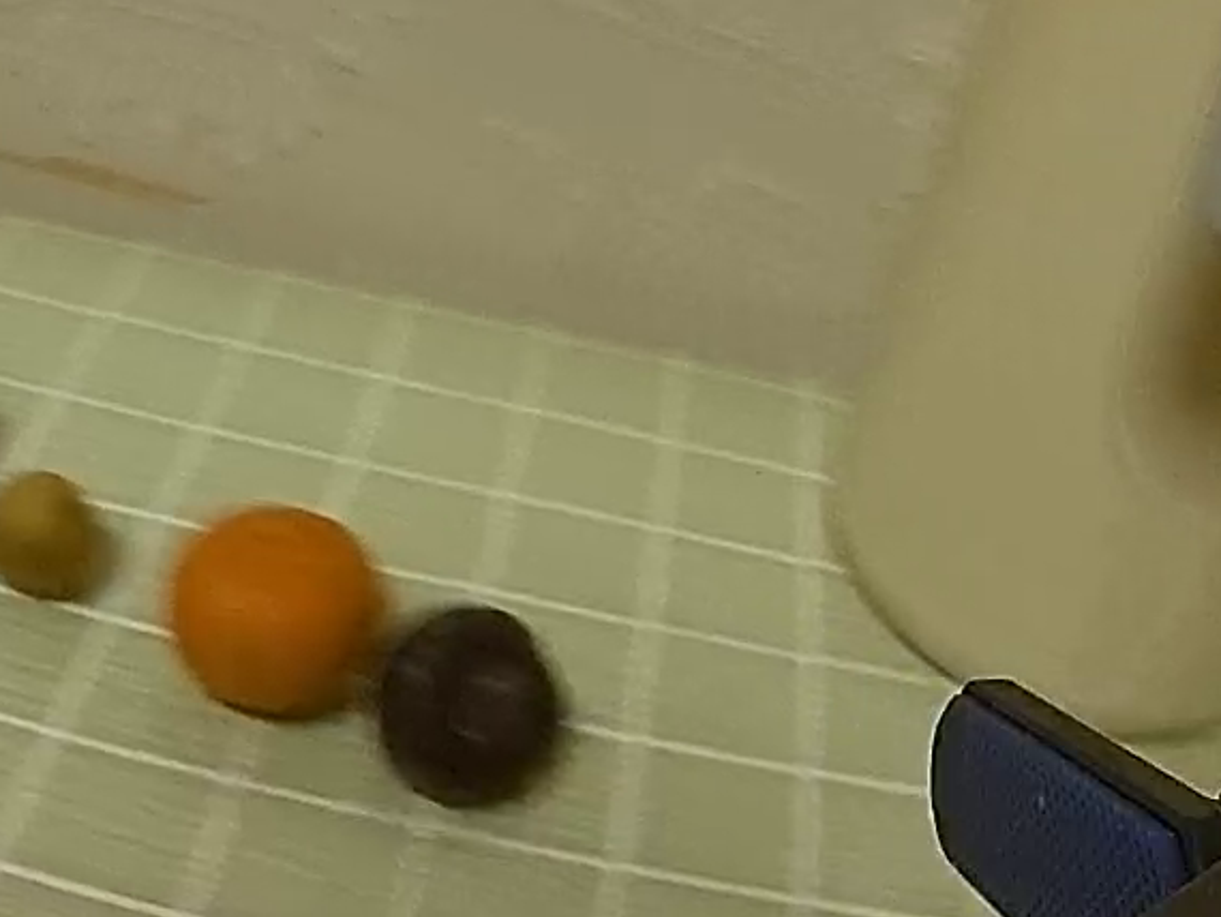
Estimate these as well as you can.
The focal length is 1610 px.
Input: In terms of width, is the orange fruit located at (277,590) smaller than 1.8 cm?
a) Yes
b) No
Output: b)
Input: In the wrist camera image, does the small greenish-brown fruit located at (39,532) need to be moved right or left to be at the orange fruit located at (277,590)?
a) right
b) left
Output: a)
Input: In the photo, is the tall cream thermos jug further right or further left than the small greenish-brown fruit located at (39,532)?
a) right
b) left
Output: a)
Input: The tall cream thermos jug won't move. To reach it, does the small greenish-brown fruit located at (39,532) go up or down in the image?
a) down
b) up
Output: b)
